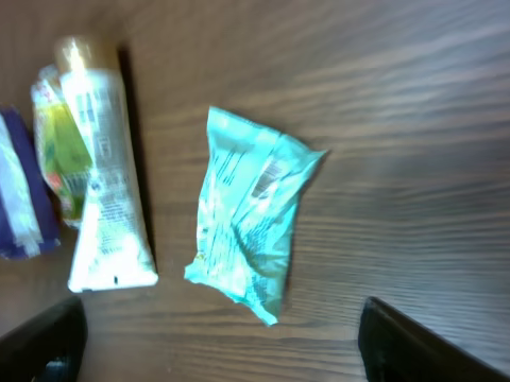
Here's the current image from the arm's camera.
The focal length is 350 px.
Sideways bump of the gold cap at 81,53 with the gripper: leading edge is right or left, camera view?

left

If the gold cap at 81,53 were knocked straight sideways toward the farther of the photo's left and right edges, which edge would it head for, right or left?

right

